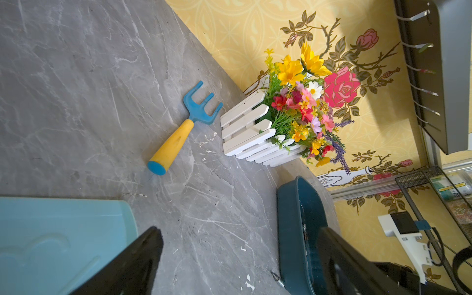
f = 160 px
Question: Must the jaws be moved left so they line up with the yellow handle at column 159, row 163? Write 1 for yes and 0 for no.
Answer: 1

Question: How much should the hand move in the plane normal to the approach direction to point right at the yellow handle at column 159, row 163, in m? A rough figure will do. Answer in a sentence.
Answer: To center the yellow handle at column 159, row 163 on the tool axis, the gripper moves 0.10 meters to the left and 0.03 meters down.

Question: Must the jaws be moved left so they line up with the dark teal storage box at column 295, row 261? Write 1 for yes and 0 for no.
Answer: 0

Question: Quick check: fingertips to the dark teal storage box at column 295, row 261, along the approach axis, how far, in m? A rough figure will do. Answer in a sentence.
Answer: For the fingertips to be even with the dark teal storage box at column 295, row 261, the arm must advance 0.12 meters.

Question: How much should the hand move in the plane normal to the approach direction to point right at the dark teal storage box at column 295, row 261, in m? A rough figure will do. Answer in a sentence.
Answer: To center the dark teal storage box at column 295, row 261 on the tool axis, the gripper moves 0.11 meters to the right and 0.24 meters down.

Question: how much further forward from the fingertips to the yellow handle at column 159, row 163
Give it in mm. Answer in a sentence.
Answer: The forward offset of the yellow handle at column 159, row 163 from the gripper's fingertips along the gripper's pointing direction is 114 millimeters.

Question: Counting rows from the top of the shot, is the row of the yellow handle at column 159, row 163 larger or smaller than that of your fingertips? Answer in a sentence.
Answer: The row number is smaller for the yellow handle at column 159, row 163.

